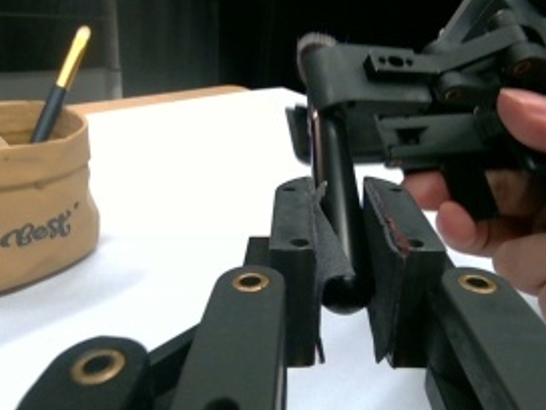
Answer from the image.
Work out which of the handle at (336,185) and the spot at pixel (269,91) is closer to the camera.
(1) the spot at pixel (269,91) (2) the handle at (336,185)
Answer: 2
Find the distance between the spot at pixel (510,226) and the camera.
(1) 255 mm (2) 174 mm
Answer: 2
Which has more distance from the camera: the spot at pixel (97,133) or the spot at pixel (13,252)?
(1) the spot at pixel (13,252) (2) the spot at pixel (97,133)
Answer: 2
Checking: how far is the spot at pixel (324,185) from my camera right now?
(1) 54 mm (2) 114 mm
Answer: 2
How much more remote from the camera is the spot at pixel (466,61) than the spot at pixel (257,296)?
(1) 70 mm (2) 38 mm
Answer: 1
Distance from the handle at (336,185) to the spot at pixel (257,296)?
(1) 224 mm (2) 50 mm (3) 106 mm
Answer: 2
